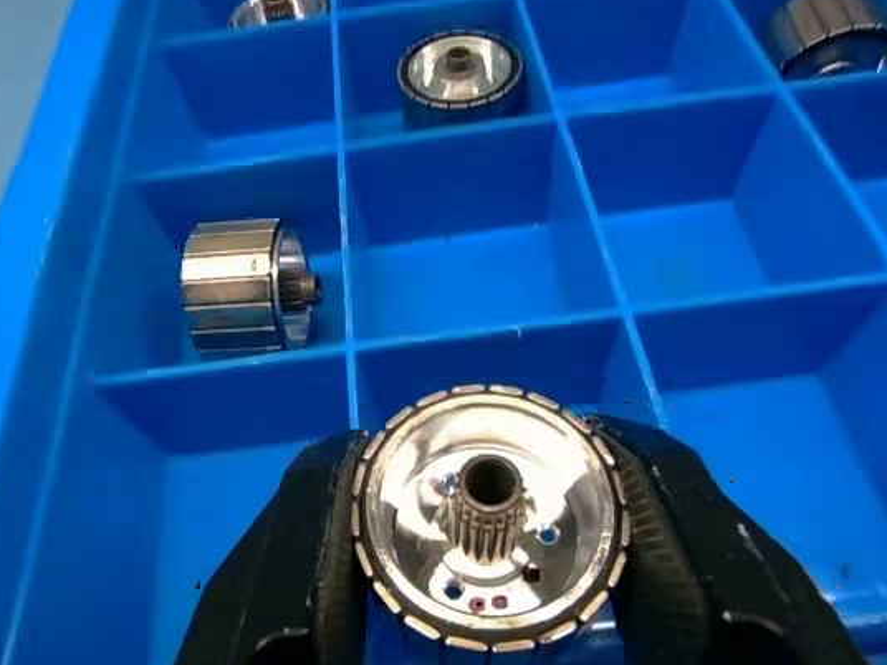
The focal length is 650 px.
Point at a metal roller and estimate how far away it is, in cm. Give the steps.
Position in the image: (249, 283)
Endpoints: (182, 293), (318, 278)
Apparent size = √((318 - 182)² + (293 - 278)²) = 137 px
True size ≈ 2.9 cm
Distance from the camera = focal length × true size / apparent size = 650 × 2.9 / 137 = 13.8 cm
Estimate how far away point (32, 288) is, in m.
0.111
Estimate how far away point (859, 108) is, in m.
0.149
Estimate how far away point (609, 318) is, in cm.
11.5
